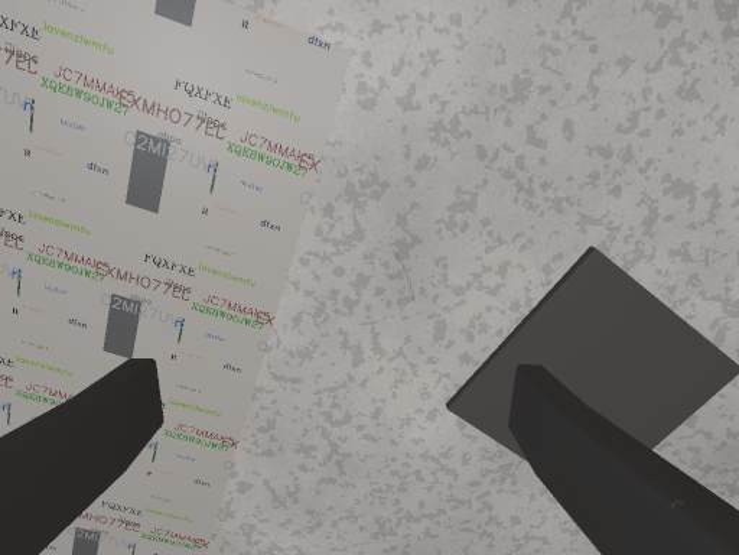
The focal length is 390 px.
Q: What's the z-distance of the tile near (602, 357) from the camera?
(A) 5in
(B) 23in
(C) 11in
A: A
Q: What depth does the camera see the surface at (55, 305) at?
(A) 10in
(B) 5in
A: B
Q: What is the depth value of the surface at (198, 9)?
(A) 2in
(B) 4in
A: B
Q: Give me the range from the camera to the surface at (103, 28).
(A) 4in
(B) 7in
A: A
